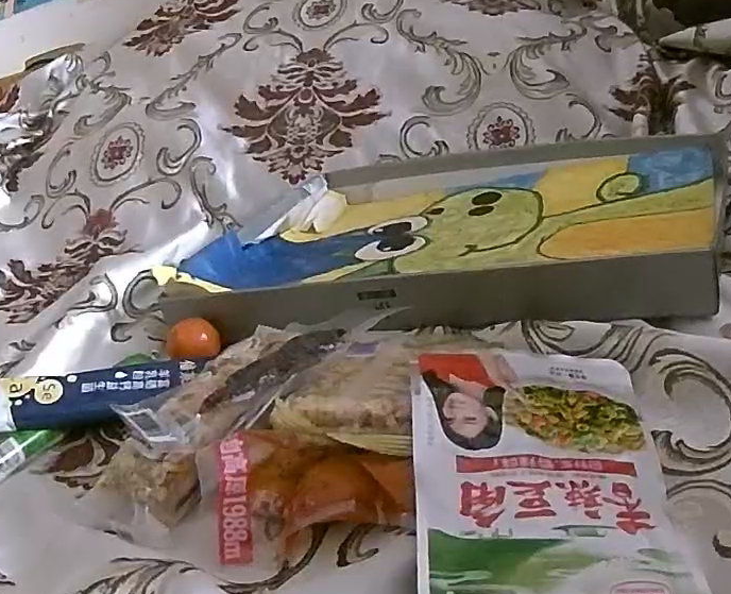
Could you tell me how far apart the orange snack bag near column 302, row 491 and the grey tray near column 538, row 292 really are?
Roughly 6.5 inches in a straight line.
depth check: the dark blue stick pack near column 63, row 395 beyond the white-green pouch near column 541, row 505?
Yes
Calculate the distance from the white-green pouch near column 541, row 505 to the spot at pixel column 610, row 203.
approx 13.8 inches
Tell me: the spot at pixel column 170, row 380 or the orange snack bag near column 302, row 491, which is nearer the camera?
The orange snack bag near column 302, row 491, I think.
